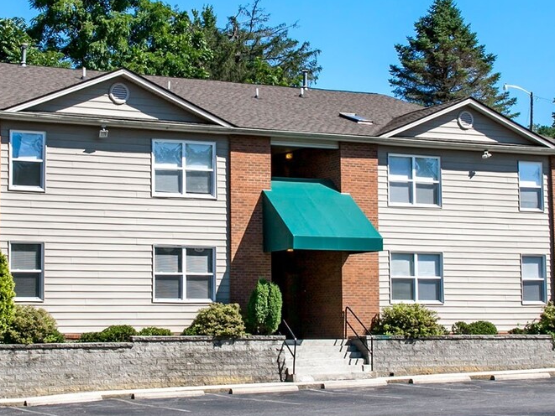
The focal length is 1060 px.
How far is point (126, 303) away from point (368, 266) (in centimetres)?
685

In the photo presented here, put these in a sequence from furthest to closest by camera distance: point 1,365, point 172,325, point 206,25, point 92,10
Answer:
point 206,25
point 92,10
point 172,325
point 1,365

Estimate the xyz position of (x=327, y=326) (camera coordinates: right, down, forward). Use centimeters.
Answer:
(138, 326, 2921)

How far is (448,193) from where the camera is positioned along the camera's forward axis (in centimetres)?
3074

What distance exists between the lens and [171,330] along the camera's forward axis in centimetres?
2664

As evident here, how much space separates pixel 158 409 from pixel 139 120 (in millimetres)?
9313

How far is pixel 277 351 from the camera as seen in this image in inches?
1023

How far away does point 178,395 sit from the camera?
75.6ft

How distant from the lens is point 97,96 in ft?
87.1

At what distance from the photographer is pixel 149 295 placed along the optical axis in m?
26.7

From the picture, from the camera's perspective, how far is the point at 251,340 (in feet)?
84.9

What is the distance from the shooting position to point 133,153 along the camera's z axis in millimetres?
27040

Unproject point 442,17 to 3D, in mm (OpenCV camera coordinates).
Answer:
(11540, -13395, 73914)

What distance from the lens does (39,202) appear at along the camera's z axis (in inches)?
1016

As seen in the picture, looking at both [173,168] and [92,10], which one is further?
[92,10]

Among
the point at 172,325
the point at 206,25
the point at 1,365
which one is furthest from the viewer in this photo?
the point at 206,25

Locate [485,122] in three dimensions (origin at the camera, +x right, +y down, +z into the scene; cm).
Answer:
(617, -255, 3131)

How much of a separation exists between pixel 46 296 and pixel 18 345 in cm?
265

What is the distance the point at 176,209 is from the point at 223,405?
8.09m

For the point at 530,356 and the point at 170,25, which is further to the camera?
the point at 170,25

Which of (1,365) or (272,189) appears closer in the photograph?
(1,365)

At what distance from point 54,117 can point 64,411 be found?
8781 mm

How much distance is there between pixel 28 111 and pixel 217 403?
9.05m
